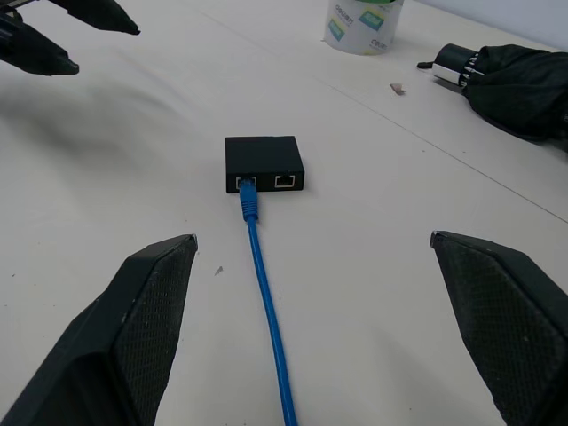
what is distance between the plug at <248, 201> and pixel <277, 412>
Round it.
Looks like 13 cm.
From pixel <541, 404>, how far is pixel <453, 251>? Round it.
Approximately 4 cm.
Between pixel <453, 251> and pixel <277, 412>, how much farther out is the latter? Round it.
That's about 7 cm.
Along the viewing direction, how far away is the plug at <248, 201>? Round it.
It's 24 cm away.
Camera-to-pixel <84, 195> range? Round it.
Roughly 25 cm from the viewpoint.
